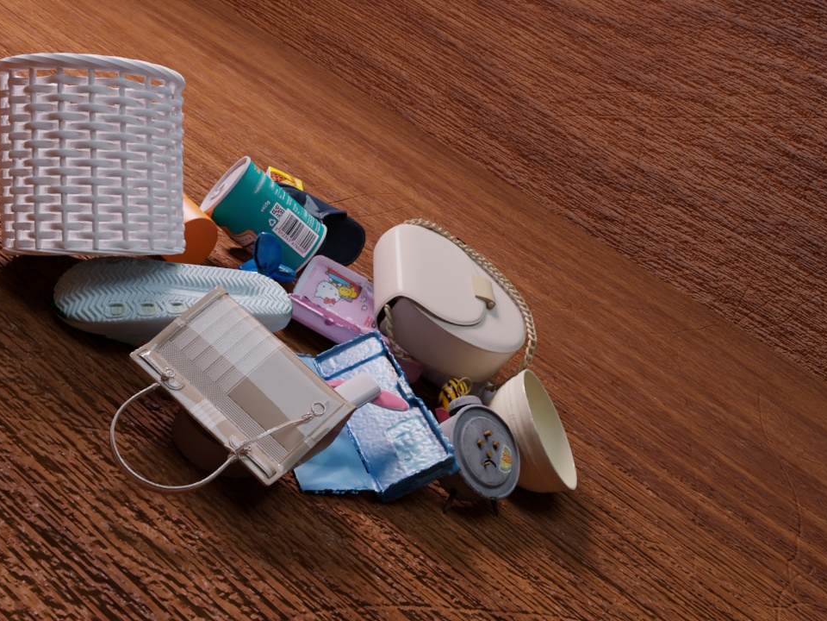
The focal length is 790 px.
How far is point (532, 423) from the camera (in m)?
0.91
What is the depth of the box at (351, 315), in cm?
103.8
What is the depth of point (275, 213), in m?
1.03
